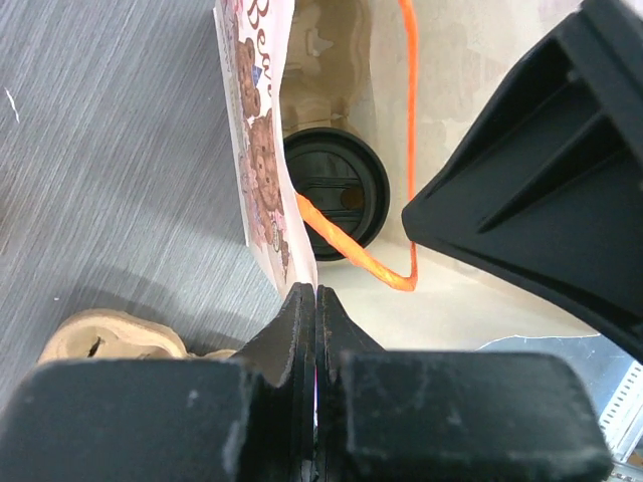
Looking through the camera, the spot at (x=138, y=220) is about 14 in away.
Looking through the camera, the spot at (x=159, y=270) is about 14 in away.
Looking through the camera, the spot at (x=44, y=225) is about 13 in away.
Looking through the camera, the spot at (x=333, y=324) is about 4 in away.
